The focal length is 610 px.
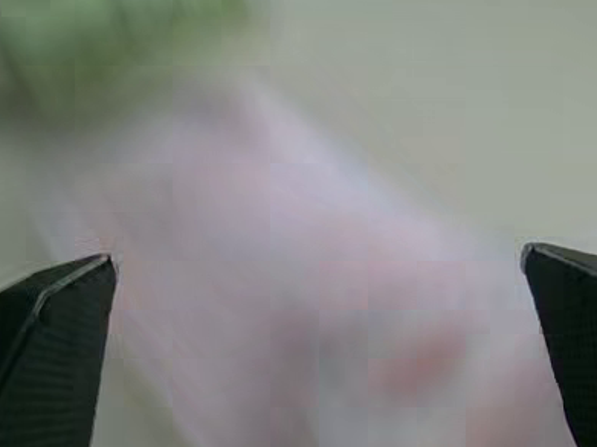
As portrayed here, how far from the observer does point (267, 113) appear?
298 millimetres

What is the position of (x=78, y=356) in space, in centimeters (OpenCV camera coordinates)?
(-2.9, 1.8, 7.9)

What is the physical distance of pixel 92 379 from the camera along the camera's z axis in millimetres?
84

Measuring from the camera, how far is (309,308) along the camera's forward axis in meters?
0.21

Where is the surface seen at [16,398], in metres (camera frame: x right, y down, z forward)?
(-0.030, 0.018, 0.061)

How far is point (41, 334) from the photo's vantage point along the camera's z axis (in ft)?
0.22

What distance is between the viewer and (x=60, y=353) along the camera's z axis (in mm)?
73

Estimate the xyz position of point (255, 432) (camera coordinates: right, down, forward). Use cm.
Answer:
(-1.3, 6.1, 17.5)

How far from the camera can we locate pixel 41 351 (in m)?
0.07

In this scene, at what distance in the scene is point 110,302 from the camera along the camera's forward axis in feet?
0.33

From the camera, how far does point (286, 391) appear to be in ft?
0.60

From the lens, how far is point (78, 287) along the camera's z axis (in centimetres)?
8.2
